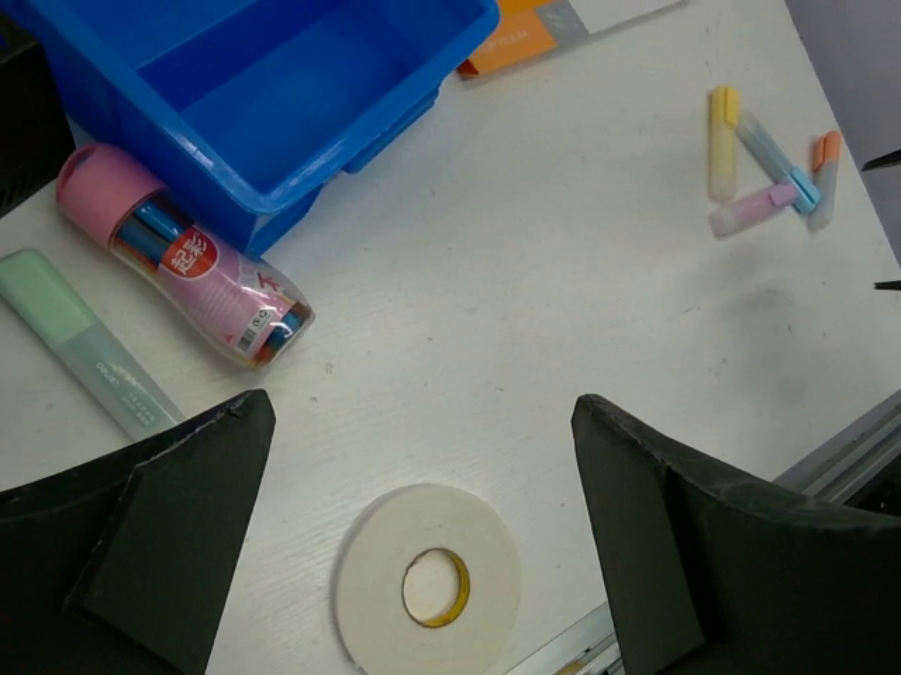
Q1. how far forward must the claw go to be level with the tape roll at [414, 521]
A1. 0.036m

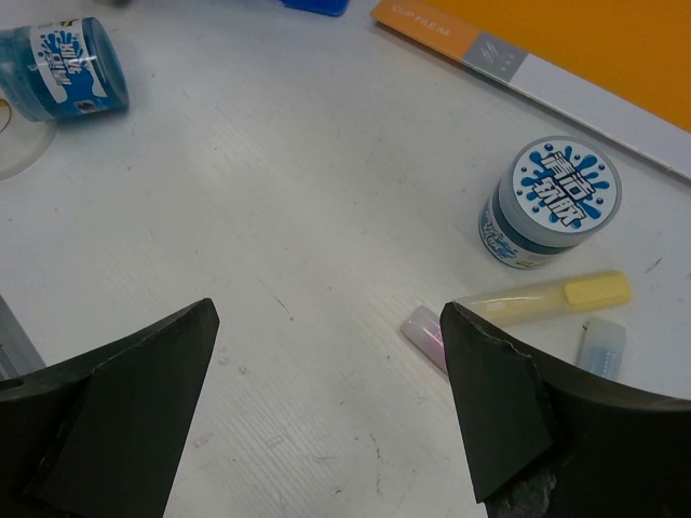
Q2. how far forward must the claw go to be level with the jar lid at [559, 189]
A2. 0.104m

